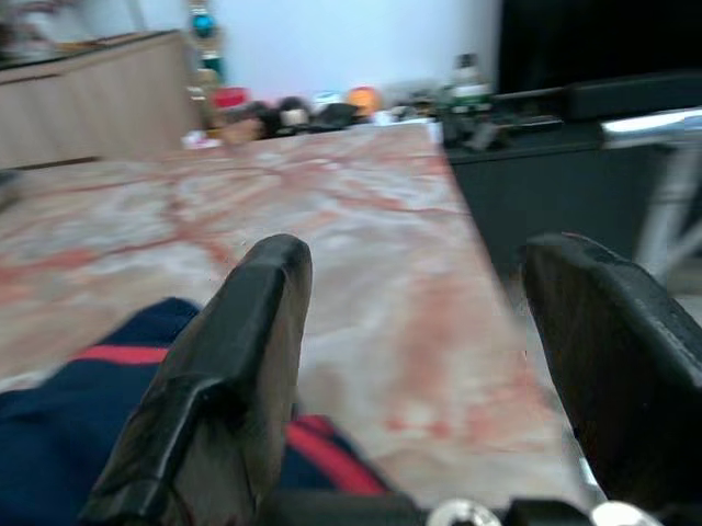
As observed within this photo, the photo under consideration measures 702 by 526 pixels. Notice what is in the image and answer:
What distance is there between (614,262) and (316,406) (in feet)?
0.714

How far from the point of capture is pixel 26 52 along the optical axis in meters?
1.003

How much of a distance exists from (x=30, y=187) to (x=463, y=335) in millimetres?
808

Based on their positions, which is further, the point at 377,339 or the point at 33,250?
the point at 33,250

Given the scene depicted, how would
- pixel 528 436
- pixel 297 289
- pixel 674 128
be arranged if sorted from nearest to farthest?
1. pixel 297 289
2. pixel 528 436
3. pixel 674 128

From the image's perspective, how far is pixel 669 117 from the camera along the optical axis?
1.109 feet

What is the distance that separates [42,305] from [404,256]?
0.334 m

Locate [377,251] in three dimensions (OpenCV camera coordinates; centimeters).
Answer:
(2.3, -0.3, 40.0)

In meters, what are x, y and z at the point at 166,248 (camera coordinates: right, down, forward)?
(-0.197, -0.007, 0.465)

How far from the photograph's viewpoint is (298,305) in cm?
8.4

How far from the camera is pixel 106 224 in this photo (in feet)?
1.788

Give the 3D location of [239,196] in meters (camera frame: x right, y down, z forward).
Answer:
(-0.143, -0.074, 0.558)

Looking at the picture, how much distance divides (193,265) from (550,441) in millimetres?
335

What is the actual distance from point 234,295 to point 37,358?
1.171 ft

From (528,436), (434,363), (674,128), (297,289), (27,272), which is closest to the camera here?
(297,289)

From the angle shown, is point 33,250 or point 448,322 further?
point 33,250

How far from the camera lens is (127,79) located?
3.173 ft

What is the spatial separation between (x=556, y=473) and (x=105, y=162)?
2.830 feet

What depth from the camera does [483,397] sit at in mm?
248

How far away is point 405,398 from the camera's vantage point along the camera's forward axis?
0.256 metres

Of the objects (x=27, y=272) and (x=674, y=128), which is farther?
(x=27, y=272)

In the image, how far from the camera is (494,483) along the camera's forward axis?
206 millimetres

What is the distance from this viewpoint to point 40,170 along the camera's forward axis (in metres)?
0.833
